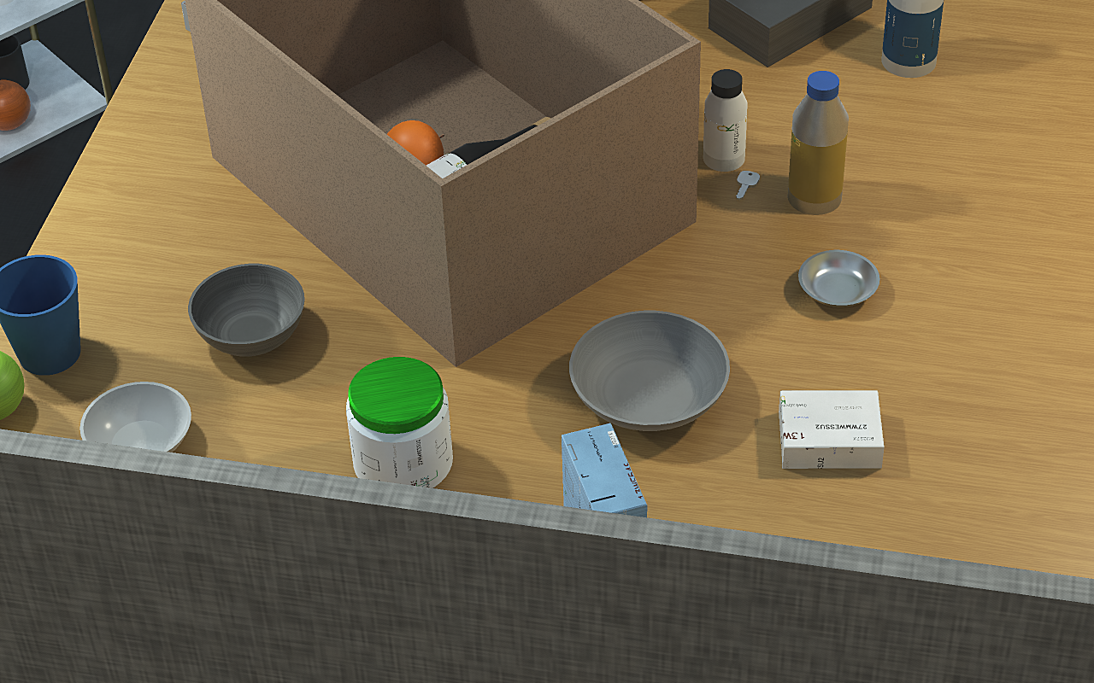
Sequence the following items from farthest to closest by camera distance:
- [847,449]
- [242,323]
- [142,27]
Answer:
[142,27]
[242,323]
[847,449]

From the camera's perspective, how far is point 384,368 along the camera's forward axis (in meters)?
1.924

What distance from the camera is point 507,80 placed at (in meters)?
2.333

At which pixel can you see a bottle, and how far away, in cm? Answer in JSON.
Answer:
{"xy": [818, 147], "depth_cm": 213.0}

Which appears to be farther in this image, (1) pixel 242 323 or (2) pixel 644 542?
(1) pixel 242 323

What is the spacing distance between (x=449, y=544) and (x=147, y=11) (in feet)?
8.223

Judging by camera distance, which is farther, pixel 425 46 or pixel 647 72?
pixel 425 46

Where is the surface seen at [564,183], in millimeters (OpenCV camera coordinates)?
(16, -143, 2014)

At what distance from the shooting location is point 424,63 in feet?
7.788

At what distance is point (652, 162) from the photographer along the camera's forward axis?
6.844 feet

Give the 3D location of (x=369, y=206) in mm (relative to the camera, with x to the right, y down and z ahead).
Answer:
(-161, -123, 2035)

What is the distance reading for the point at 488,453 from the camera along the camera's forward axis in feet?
6.495

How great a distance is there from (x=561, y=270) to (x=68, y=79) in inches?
70.13

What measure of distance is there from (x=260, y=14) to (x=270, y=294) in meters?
0.296

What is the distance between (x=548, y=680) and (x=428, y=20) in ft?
3.355

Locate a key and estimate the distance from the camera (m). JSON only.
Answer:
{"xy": [746, 182], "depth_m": 2.223}

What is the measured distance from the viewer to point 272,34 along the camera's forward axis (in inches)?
87.81

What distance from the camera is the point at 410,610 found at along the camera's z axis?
1508mm

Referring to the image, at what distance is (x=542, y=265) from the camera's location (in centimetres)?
206.0
